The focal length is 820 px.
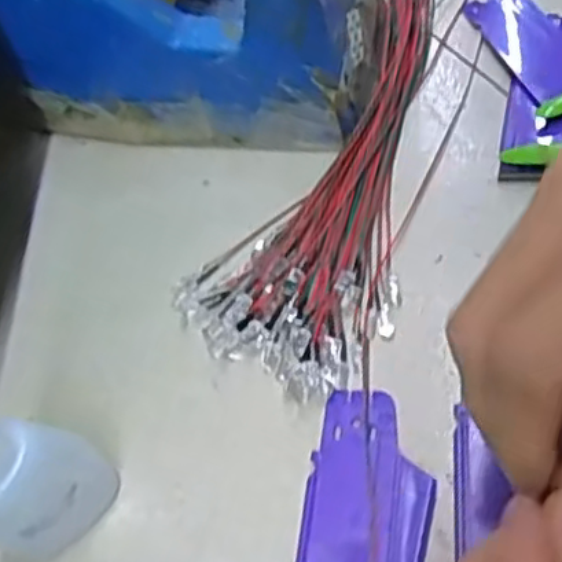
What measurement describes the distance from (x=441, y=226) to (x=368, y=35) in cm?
8.1

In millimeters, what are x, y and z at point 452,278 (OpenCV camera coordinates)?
(60, -1, 280)

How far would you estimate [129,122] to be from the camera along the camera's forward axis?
0.330 metres

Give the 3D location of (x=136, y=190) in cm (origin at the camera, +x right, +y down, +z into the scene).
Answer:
(-5.4, -3.6, 32.9)

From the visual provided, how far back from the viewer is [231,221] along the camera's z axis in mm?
311

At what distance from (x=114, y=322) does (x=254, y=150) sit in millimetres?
83

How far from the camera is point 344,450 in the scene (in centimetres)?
25.8

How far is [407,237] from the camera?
0.290 metres

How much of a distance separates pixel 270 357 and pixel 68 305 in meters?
0.078

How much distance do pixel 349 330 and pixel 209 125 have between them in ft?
0.336

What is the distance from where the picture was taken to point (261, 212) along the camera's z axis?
30.9 cm

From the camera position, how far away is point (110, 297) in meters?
0.306

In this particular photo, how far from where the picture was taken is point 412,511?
0.243 m

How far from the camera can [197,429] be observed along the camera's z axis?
0.911 feet

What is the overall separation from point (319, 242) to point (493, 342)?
0.131 meters

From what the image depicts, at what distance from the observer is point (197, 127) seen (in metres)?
0.325

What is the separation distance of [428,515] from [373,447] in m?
0.027

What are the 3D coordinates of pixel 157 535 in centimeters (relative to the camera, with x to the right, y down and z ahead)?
(-3.6, 7.7, 26.4)
